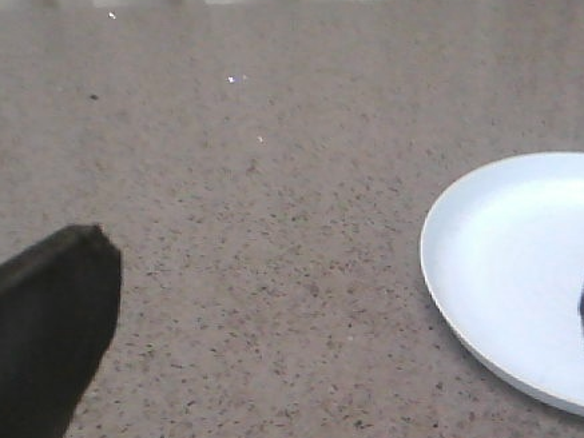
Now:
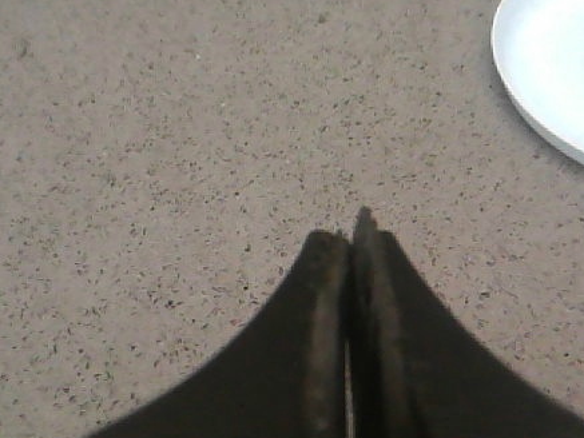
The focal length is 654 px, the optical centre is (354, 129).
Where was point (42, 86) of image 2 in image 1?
[263, 199]
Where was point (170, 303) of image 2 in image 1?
[364, 425]
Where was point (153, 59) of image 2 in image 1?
[361, 191]
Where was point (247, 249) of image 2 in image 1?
[444, 387]
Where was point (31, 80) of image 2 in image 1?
[254, 193]
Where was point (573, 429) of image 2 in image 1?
on the gripper
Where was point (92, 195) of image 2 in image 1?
[299, 304]
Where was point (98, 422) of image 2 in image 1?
out of view
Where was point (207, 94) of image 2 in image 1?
[410, 230]
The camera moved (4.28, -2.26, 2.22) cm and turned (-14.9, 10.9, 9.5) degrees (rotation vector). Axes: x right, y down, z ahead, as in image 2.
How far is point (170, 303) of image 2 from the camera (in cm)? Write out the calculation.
Match in image 1: (364, 425)
Lens distortion: small
Corrected for the turn = (364, 425) rotated by (14.9, -10.9, -9.5) degrees = (275, 245)
Disparity in x = 275 - 170 = 105 px
Pixels from centre = 275 - 354 = -79 px
Depth = (focal length * move right - pixels from centre * move ahead) / disparity = (654 * 4.28 - (-79) * 2.22) / 105 = (2799.12 - (-175.38)) / 105 = 2974.5 / 105 = 28.3 cm
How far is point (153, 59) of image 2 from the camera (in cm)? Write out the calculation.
Match in image 1: (361, 191)
Lens distortion: small
Corrected for the turn = (361, 191) rotated by (14.9, -10.9, -9.5) degrees = (231, 28)
Disparity in x = 231 - 153 = 78 px
Pixels from centre = 231 - 354 = -123 px
Depth = (focal length * move right - pixels from centre * move ahead) / disparity = (654 * 4.28 - (-123) * 2.22) / 78 = (2799.12 - (-273.06)) / 78 = 3072.18 / 78 = 39.4 cm
